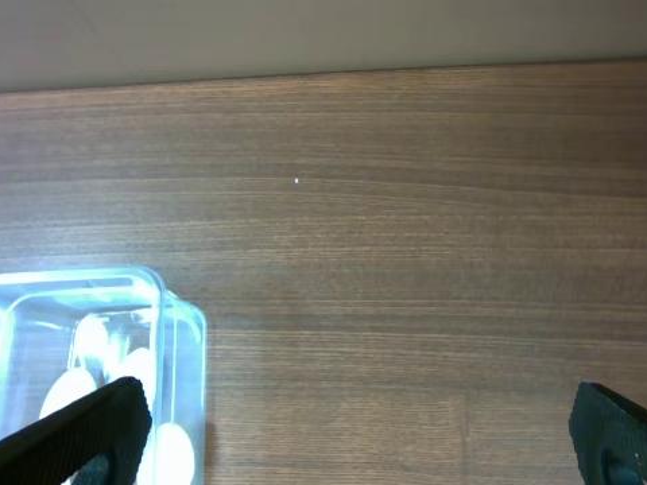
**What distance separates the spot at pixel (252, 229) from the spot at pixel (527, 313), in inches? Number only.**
9.2

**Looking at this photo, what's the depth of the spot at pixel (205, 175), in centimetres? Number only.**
39.4

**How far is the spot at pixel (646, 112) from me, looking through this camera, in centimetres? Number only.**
36.3

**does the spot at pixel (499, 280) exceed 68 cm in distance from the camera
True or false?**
false

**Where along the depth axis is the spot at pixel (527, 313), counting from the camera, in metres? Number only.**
0.330

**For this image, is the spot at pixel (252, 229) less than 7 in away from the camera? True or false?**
false

